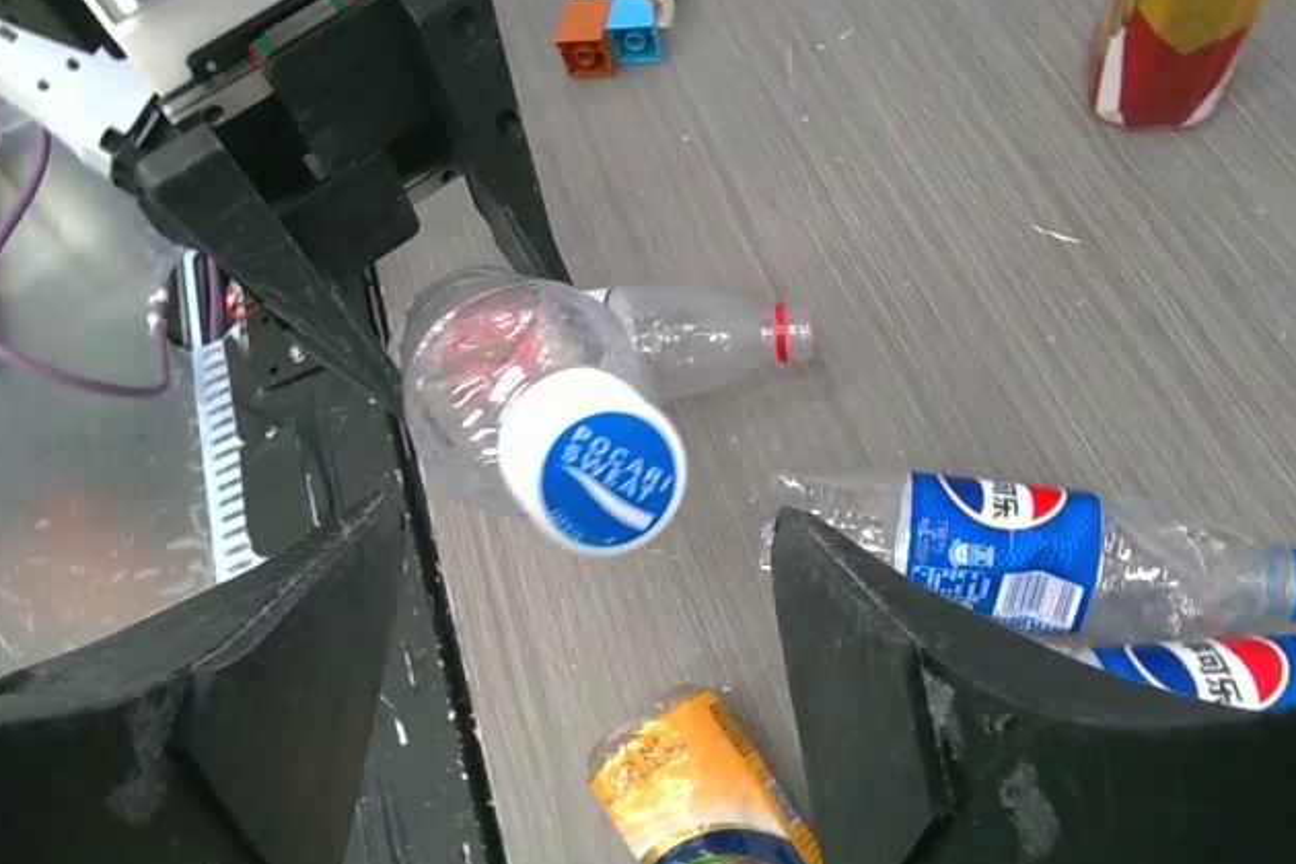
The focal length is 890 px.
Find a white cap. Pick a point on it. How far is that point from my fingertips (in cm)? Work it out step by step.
Where the fingertips would meet: at (581, 521), depth ≈ 14.9 cm
White cap: at (591, 449), depth ≈ 15.0 cm
Forward = object depth - fingertip depth = 15.0 - 14.9 = 0.1 cm
Right of the fingertips ≈ 0.2 cm
Down from the fingertips ≈ -1.2 cm
Total distance = sqrt(forward^2 + right^2 + down^2) = sqrt(0.1^2 + 0.2^2 + (-1.2)^2) = 1.2 cm
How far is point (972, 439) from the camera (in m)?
0.443
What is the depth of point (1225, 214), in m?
0.449
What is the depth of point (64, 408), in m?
0.610
